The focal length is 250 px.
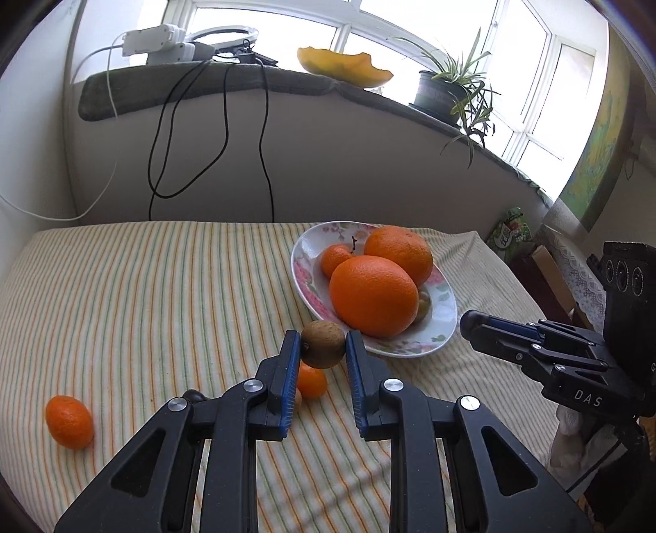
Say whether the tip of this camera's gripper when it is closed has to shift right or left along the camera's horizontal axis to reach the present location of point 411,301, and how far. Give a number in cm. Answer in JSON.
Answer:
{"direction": "right", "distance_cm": 6.9}

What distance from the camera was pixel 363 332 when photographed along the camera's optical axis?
195 mm

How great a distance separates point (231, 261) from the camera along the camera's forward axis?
0.800 feet

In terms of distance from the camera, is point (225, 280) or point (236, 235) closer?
point (225, 280)

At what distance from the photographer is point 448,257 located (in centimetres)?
37.0

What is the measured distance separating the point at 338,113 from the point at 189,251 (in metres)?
0.322

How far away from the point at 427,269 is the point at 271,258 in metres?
0.160

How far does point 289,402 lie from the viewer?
77mm

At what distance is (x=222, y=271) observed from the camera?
0.760 feet

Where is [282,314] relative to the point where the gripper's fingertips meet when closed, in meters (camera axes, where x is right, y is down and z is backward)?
(-0.035, 0.002, -0.086)

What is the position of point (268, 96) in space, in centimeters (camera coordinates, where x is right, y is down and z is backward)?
(-8.2, -26.3, -30.4)

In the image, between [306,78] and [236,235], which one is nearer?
[236,235]

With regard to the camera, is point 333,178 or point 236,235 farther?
point 333,178

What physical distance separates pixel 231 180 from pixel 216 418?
15.94 inches

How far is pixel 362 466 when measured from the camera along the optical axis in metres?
0.133

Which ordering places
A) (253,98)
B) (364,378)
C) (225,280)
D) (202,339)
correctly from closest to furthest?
(364,378) < (202,339) < (225,280) < (253,98)

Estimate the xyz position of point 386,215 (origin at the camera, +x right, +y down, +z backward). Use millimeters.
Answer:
(150, -133, -567)

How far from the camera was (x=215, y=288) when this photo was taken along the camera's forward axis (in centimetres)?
21.6

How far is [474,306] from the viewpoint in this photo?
0.972 feet

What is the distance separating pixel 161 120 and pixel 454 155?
1.963 ft

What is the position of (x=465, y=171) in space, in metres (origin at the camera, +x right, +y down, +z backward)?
(0.365, -0.258, -0.534)

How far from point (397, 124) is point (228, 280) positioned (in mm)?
410

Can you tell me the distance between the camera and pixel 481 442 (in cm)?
4.7

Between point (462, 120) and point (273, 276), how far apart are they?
16.67 inches

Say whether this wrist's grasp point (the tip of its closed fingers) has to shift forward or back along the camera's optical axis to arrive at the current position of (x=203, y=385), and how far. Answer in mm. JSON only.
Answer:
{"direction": "forward", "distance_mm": 20}

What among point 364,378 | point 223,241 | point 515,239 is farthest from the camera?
point 515,239

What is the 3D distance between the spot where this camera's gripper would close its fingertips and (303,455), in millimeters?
86
